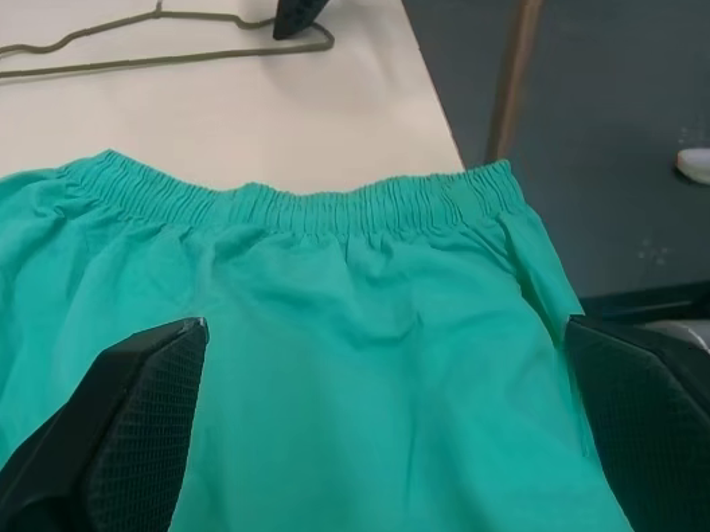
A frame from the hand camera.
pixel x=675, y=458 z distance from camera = 7.1 cm.
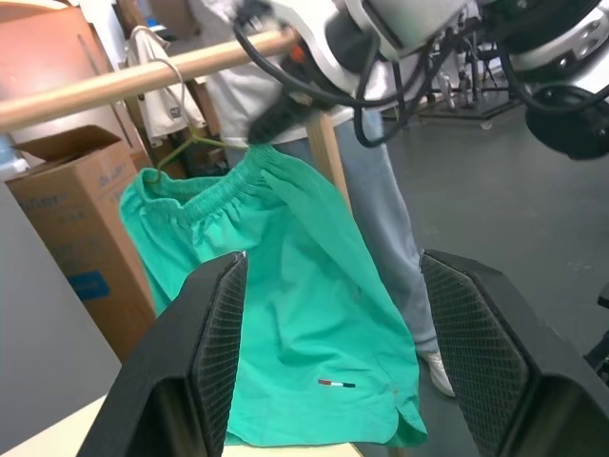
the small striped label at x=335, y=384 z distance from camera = 36.4 cm.
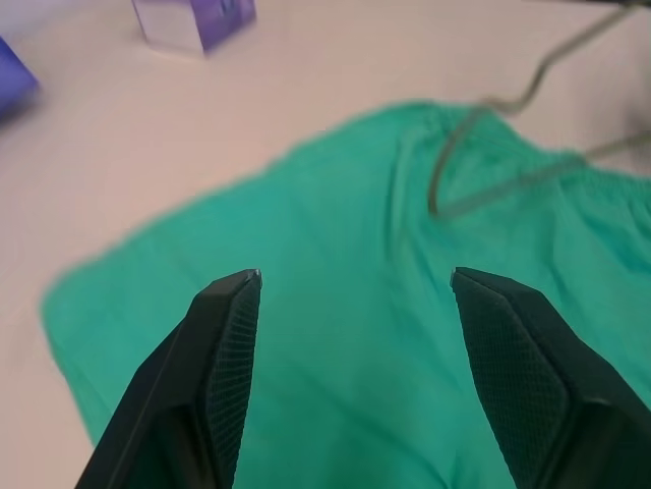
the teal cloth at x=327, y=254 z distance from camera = 26.4 cm.
